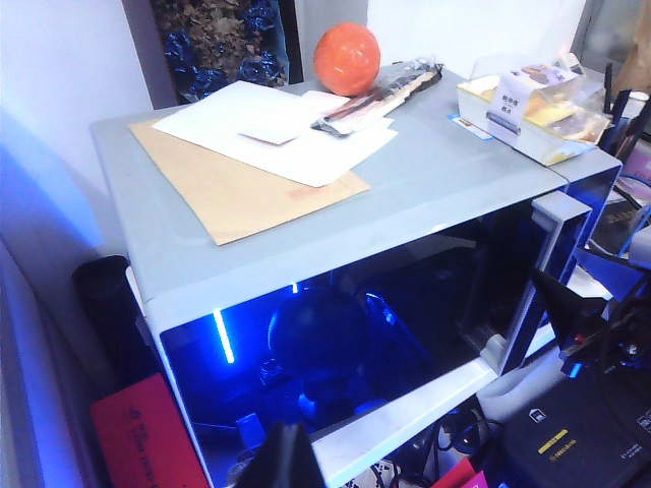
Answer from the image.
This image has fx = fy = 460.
**Checking: how far is pixel (541, 267) from pixel (76, 325)?
(1) 2.80 m
(2) 0.85 m
(3) 1.54 m**
2

**What's the camera's distance to pixel (126, 102)?
(1) 1.24 m
(2) 0.72 m**
2

**am i right that pixel (69, 321) is further from camera than pixel (239, 176)
(1) No
(2) Yes**
2

**What is the depth value of pixel (541, 267)?
(1) 0.85 m
(2) 0.43 m**
2

**Along the viewing direction, how far away is pixel (115, 187)?
(1) 0.58 m
(2) 0.27 m
(3) 0.39 m
(4) 0.85 m**
3

**how far away is pixel (76, 325) from the camera in this shot
(1) 2.79 m
(2) 1.59 m
(3) 4.89 m
(4) 0.91 m**
4

**At what distance from the camera does pixel (211, 301) appear?
(1) 0.20 m
(2) 0.30 m
(3) 0.44 m**
2

